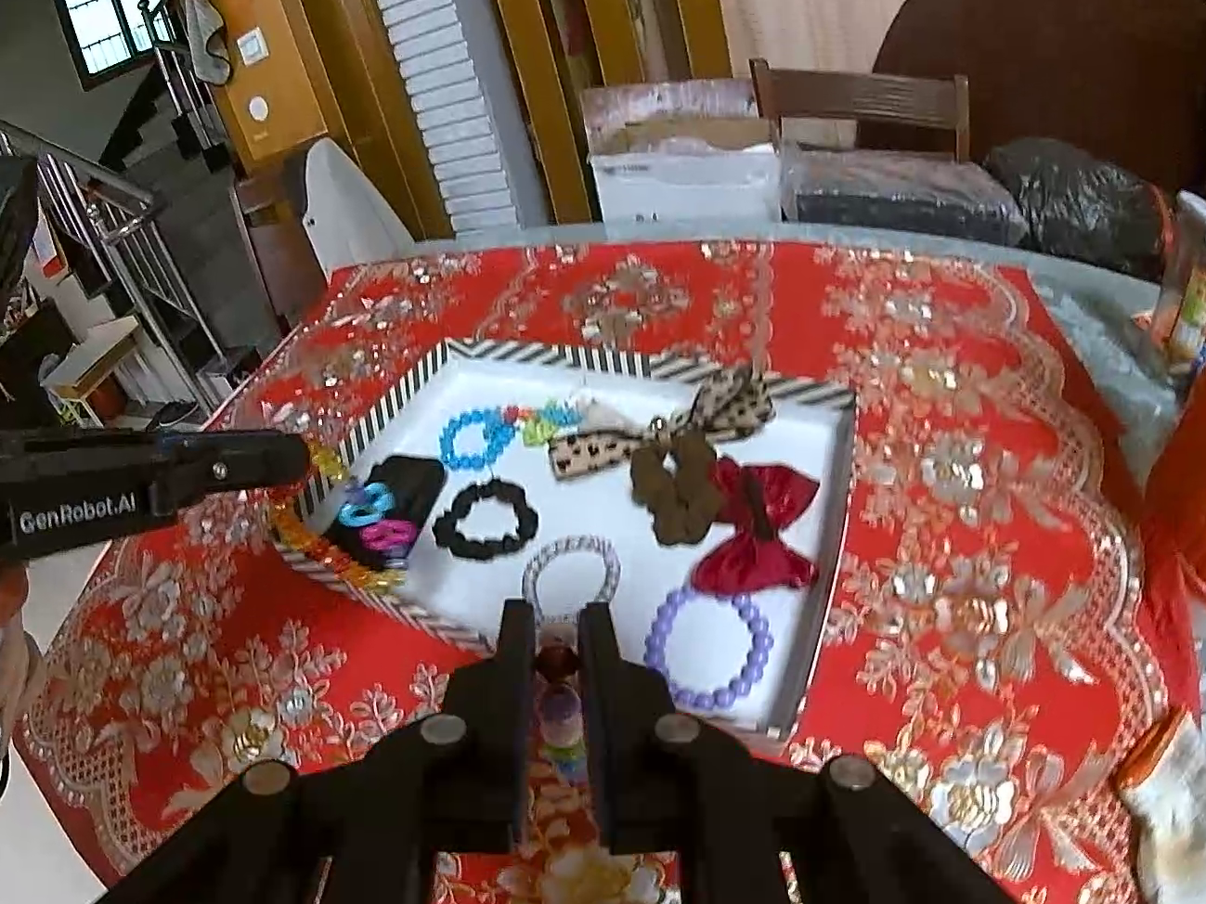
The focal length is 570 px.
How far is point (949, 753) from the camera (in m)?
0.19
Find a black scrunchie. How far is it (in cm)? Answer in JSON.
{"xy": [445, 530], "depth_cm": 35.0}
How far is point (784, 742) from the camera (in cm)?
19.9
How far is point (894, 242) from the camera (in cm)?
51.7
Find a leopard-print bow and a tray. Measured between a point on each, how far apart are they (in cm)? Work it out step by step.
Leopard-print bow: pixel (734, 404), depth: about 33.2 cm
Tray: pixel (450, 597), depth: about 32.5 cm
Gap across the image: about 20.6 cm
Depth gap = 33.2 - 32.5 = 0.7 cm
Distance = sqrt(gap across the image^2 + depth gap^2) = sqrt(20.6^2 + 0.7^2) = 20.6 cm
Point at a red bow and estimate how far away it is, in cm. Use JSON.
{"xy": [765, 500], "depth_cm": 29.7}
